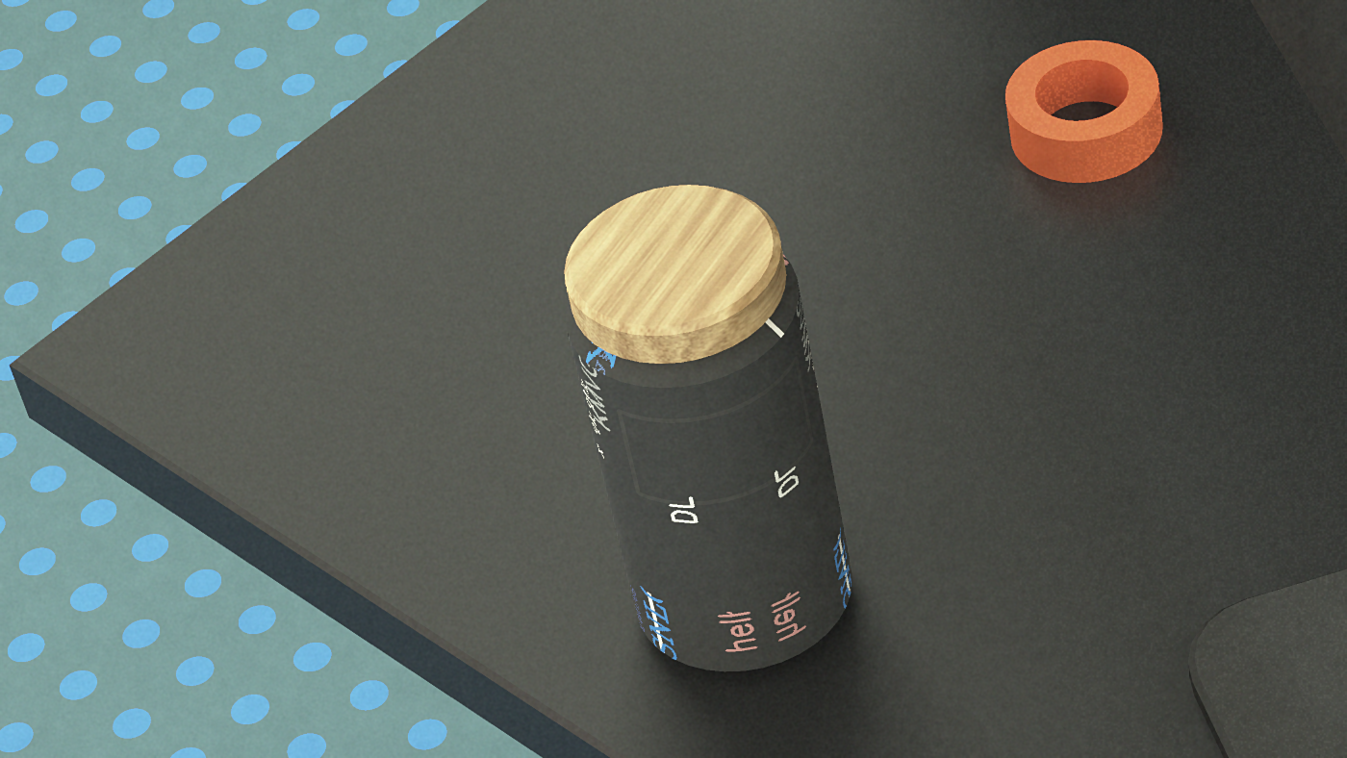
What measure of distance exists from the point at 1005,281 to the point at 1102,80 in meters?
0.094

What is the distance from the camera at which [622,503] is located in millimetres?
1194

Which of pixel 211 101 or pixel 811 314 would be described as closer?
pixel 811 314

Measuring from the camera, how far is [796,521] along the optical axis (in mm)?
1194

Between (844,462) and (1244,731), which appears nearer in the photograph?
(1244,731)

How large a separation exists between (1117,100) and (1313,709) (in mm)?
291

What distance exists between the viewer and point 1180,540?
49.00 inches

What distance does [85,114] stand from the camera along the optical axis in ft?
9.775

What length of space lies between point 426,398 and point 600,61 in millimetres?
175

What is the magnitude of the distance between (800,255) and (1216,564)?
0.205 metres

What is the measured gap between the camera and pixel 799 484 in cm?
118.6

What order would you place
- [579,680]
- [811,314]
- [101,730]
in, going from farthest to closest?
1. [101,730]
2. [811,314]
3. [579,680]

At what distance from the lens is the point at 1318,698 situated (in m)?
1.178

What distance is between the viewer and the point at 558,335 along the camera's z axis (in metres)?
1.355

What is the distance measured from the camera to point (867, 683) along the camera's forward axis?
122.3 centimetres

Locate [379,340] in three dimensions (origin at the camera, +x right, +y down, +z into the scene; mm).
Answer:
(-100, -13, 1368)

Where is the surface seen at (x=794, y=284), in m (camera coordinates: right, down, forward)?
(0.035, -0.027, 1.163)

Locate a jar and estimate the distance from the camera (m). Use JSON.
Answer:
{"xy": [708, 426], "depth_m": 1.153}
